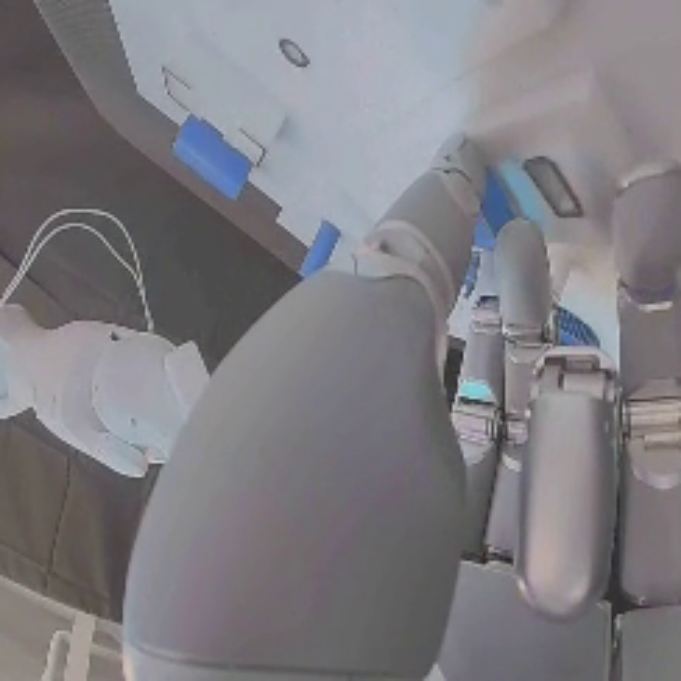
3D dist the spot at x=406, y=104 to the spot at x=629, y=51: 7.3 cm
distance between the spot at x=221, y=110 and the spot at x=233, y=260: 92.8 cm
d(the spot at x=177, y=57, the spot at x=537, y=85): 17.8 cm
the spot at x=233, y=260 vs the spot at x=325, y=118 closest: The spot at x=325, y=118
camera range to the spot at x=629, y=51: 5.7 cm
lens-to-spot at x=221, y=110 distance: 18.8 cm
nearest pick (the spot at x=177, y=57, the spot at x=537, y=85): The spot at x=537, y=85
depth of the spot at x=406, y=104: 11.7 cm
